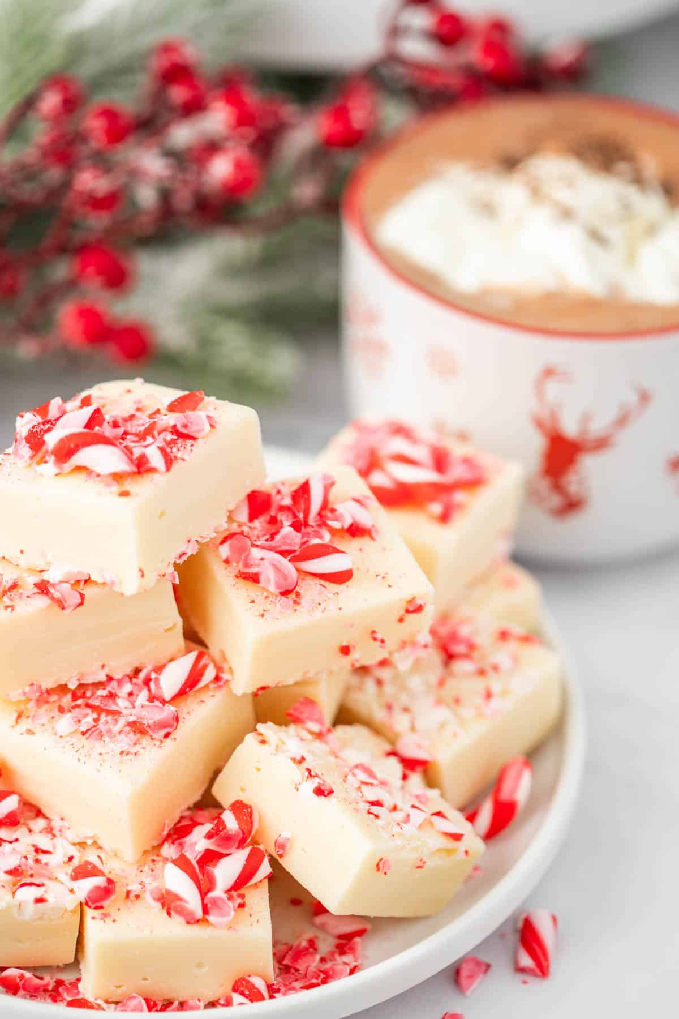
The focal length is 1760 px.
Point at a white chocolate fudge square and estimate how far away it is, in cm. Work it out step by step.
Location: (351, 820)
Edge pixels: (237, 750), (457, 886)
Span in pixels = √((457 − 237)² + (886 − 750)²) = 259 px
Real span ≈ 3.1 cm
Distance = focal length × real span / span in pixels = 1760 × 3.1 / 259 = 21.1 cm
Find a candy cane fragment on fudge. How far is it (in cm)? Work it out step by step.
Location: (503, 799)
Edge pixels: (480, 835), (528, 760)
Span in pixels = √((528 − 480)² + (835 − 760)²) = 89 px
Real span ≈ 1.2 cm
Distance = focal length × real span / span in pixels = 1760 × 1.2 / 89 = 23.7 cm
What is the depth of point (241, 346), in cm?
30.4
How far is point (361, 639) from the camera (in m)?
0.222
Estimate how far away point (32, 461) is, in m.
0.211
